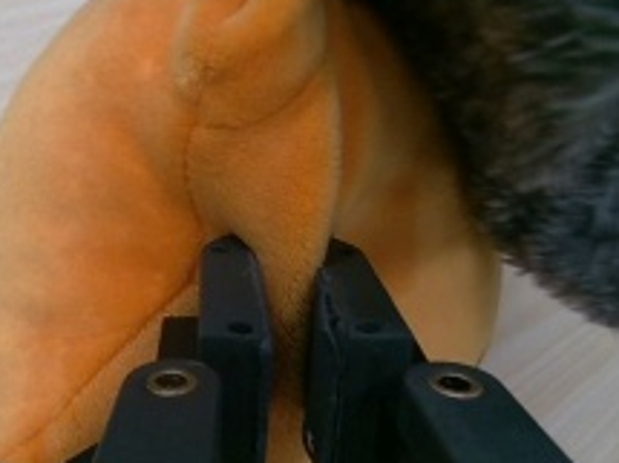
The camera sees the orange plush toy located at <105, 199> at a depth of 4.0 inches.
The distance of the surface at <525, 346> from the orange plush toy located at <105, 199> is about 7.1 inches.
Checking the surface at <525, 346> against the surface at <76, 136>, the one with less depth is the surface at <76, 136>.
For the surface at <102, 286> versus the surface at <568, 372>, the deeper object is the surface at <568, 372>.
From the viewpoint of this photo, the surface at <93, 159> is 3.9 inches away.
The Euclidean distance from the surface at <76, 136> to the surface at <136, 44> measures 0.7 inches.
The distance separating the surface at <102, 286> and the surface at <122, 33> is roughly 1.7 inches.
